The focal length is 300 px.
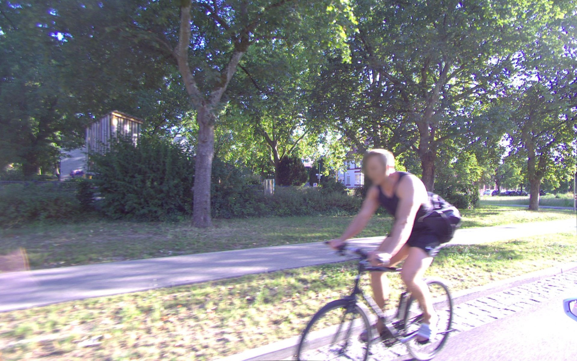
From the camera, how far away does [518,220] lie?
466 inches

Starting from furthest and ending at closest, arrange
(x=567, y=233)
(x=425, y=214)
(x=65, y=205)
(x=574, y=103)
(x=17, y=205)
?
(x=574, y=103), (x=567, y=233), (x=65, y=205), (x=17, y=205), (x=425, y=214)

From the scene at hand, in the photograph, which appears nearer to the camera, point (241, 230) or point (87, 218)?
point (241, 230)

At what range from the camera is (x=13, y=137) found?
71.3 feet

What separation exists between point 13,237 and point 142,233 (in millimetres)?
2302

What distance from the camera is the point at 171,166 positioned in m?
8.85

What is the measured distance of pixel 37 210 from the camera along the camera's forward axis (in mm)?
7591

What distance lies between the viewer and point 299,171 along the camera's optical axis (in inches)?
1307

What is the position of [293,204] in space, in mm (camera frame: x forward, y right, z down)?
(11263, 98, 789)

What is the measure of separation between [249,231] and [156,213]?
3040 mm

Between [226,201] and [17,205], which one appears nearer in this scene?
[17,205]

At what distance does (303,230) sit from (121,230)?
174 inches

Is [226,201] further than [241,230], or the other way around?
[226,201]

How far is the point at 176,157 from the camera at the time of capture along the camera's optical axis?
30.8ft

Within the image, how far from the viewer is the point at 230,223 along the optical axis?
8445 millimetres

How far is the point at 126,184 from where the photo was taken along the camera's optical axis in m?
8.34

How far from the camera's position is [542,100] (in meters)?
15.3

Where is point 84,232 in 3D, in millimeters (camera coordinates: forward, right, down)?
(6581, -4578, 1067)

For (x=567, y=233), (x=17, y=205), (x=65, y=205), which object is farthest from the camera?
(x=567, y=233)

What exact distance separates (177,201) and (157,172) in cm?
104

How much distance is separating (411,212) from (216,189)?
24.8 ft

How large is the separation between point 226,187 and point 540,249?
868cm

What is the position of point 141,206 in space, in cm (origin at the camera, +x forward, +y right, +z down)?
(866, -438, 66)
